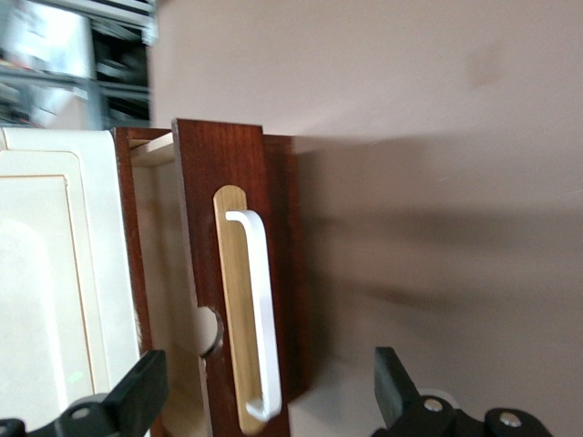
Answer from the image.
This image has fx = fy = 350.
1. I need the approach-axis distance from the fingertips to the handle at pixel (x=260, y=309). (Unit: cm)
Approximately 9.4 centimeters.
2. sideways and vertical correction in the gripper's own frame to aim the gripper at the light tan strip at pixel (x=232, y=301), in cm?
3.5 centimeters to the left; 2.7 centimeters down.
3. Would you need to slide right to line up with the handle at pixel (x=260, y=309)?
Nope.
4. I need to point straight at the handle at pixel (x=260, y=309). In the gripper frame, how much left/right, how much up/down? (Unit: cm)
1.2 centimeters to the left; 2.7 centimeters down.
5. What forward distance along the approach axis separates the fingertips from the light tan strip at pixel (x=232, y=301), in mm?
Approximately 109 millimeters.
